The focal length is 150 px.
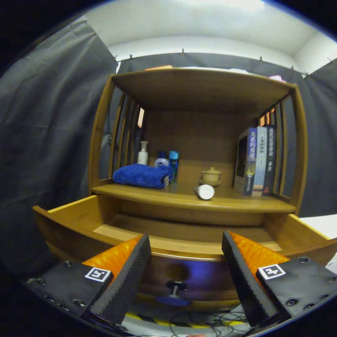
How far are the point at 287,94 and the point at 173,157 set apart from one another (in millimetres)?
521

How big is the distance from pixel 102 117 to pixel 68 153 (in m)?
0.62

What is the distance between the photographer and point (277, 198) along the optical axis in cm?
37.3

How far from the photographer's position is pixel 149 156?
722 mm

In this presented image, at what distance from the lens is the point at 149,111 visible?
708 mm

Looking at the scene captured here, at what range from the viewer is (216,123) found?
2.122 ft

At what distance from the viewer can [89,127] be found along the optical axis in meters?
0.96

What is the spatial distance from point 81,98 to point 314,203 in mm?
1863

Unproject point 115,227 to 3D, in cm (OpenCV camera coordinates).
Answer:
(-15.9, 19.2, 39.2)

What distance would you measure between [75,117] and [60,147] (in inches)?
10.14

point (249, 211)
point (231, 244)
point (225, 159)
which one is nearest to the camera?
point (231, 244)

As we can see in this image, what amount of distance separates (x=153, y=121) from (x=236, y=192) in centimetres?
52.4

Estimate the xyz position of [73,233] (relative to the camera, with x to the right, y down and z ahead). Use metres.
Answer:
(-0.135, 0.099, 0.163)

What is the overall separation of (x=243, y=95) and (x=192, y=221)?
1.719 ft

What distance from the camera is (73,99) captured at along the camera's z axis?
2.553 feet

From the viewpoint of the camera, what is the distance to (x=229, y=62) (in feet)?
2.91

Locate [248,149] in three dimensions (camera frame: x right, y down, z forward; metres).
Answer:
(0.247, -0.070, 0.427)

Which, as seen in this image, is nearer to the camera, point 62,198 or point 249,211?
point 249,211

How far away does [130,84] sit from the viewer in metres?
0.43

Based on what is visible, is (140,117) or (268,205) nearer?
(268,205)

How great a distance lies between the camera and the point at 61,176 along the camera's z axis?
774 millimetres

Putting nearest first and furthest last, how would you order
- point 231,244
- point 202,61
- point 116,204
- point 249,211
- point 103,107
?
point 231,244 < point 249,211 < point 103,107 < point 116,204 < point 202,61
